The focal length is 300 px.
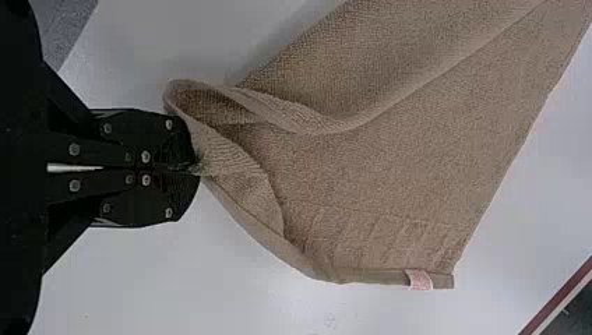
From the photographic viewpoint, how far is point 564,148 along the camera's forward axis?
0.345 meters

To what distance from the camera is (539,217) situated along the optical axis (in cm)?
36.8

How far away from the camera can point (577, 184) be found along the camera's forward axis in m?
0.367

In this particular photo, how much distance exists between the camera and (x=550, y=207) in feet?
1.204
